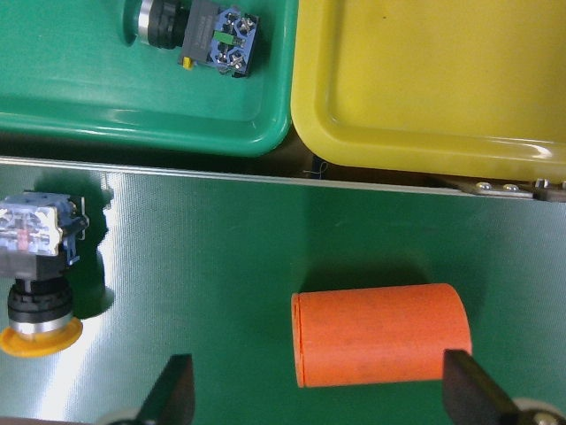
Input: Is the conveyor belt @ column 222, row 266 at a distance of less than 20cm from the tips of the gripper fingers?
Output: yes
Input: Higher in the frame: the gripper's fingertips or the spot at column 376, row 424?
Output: the gripper's fingertips
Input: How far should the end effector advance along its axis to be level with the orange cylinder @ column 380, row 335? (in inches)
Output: 1.1in
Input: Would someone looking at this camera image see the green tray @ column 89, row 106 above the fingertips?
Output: yes
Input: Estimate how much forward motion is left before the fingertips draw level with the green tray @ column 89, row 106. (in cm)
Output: 11.7cm
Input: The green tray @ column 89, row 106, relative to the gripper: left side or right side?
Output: left
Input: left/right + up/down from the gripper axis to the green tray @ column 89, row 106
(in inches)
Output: left: 5.4in; up: 4.5in
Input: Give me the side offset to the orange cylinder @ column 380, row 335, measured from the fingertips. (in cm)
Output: right: 3.2cm
